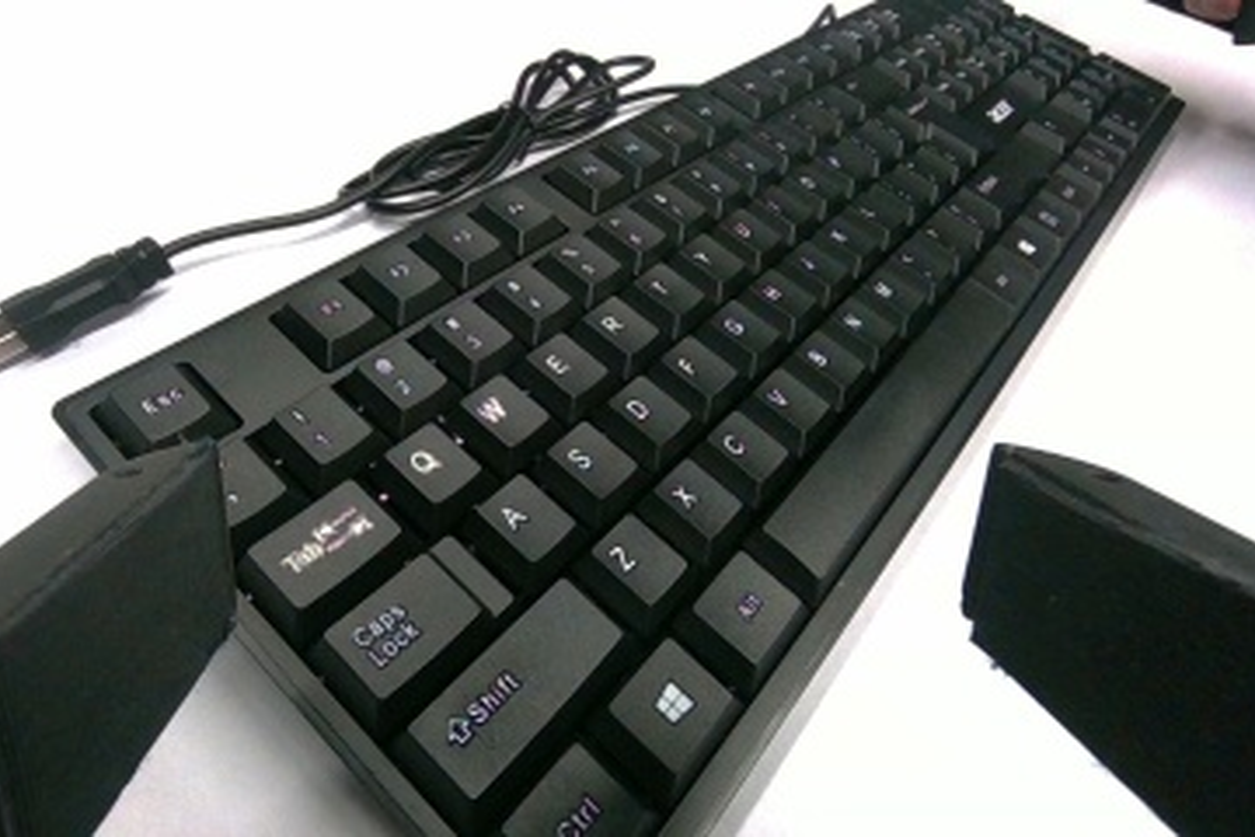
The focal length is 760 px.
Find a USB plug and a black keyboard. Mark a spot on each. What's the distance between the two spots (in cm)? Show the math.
USB plug: pixel (33, 322), depth ≈ 15.7 cm
Black keyboard: pixel (587, 423), depth ≈ 15.2 cm
Offset in the image plane ≈ 11.7 cm
Depth offset = 15.7 - 15.2 = 0.5 cm
Total distance = sqrt(offset in the image plane^2 + depth offset^2) = sqrt(11.7^2 + 0.5^2) = 11.7 cm
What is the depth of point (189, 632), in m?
0.078
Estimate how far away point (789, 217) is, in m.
0.209
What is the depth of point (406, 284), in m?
0.164
